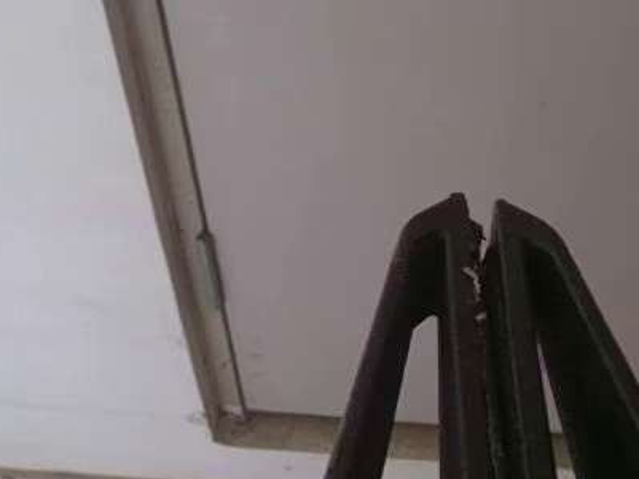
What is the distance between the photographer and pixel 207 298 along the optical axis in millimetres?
1071

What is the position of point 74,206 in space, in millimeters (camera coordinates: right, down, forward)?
(-218, -31, 965)

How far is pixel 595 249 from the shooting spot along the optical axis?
3.097ft

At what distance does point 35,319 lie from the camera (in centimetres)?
109.6

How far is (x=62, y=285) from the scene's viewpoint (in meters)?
1.051

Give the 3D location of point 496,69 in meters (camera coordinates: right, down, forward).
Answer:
(0.142, -0.135, 0.825)

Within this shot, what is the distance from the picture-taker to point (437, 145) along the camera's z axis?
890 mm

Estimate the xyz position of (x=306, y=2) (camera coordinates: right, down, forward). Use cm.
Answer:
(-0.7, -18.2, 81.0)

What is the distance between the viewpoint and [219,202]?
0.979 meters

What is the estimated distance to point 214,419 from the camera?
120.2 cm

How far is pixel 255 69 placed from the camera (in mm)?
863

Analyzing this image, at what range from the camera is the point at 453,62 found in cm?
82.9
